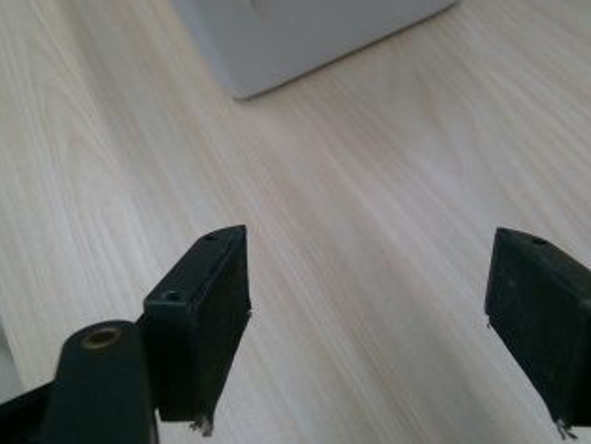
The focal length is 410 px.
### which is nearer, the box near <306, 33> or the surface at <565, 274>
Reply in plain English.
The surface at <565, 274> is the nearer one.

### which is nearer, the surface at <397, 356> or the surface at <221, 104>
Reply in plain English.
Closer: the surface at <397, 356>

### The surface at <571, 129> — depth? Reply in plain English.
8.2 inches from the camera.

